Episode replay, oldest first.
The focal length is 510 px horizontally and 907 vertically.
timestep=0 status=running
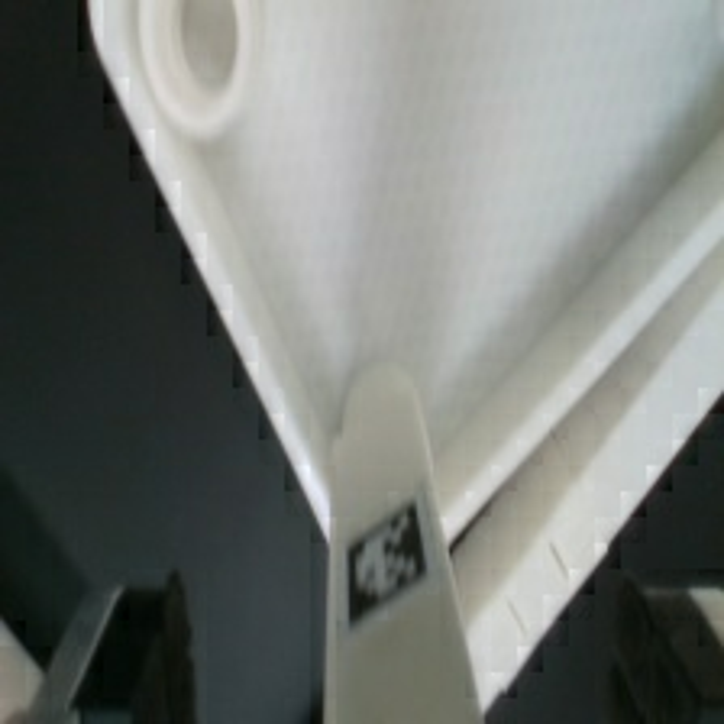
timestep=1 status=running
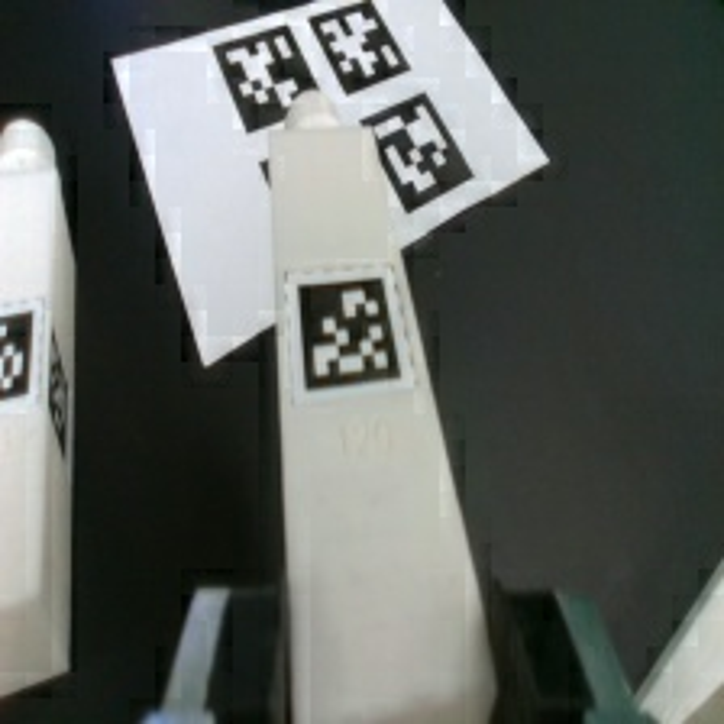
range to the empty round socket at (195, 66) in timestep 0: 7.0 in.
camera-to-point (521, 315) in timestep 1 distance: 9.8 in.
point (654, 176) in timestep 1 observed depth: 12.4 in.
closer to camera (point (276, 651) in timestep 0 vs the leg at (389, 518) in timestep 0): The leg at (389, 518) in timestep 0.
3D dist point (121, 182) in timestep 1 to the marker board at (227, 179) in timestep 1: 1.9 in.
